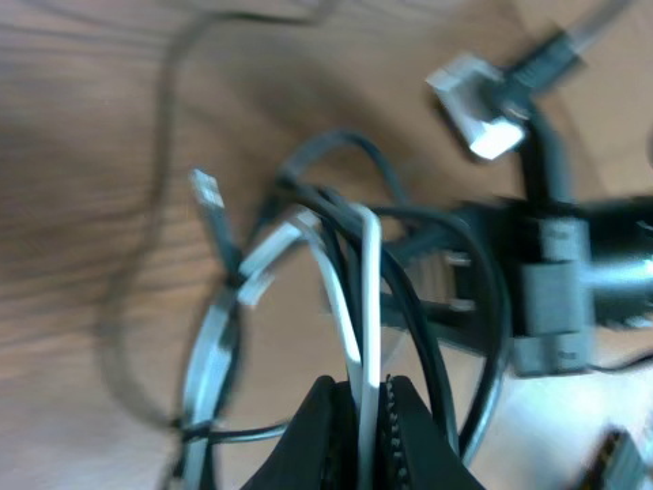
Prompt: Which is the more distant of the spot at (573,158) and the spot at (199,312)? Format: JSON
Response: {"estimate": "spot at (573,158)"}

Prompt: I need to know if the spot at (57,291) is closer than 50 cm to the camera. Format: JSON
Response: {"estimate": true}

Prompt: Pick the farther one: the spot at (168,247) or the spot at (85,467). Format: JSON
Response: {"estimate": "spot at (168,247)"}

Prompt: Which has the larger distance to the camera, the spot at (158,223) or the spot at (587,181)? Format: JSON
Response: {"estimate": "spot at (587,181)"}

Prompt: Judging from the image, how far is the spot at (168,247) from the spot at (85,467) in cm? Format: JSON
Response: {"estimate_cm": 14.3}

